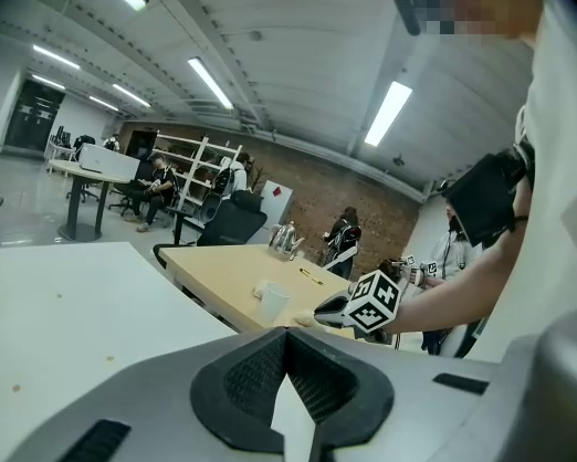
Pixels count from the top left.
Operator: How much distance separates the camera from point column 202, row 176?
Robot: Around 3.60 m.
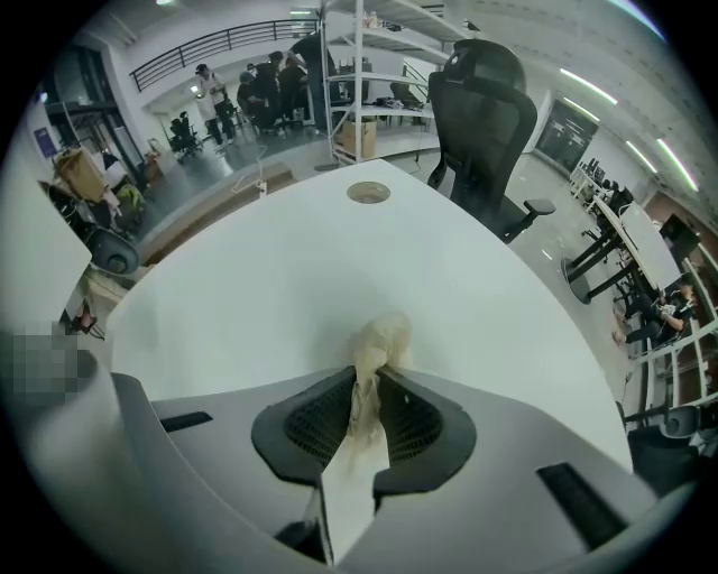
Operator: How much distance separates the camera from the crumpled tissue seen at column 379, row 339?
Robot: Around 0.11 m.
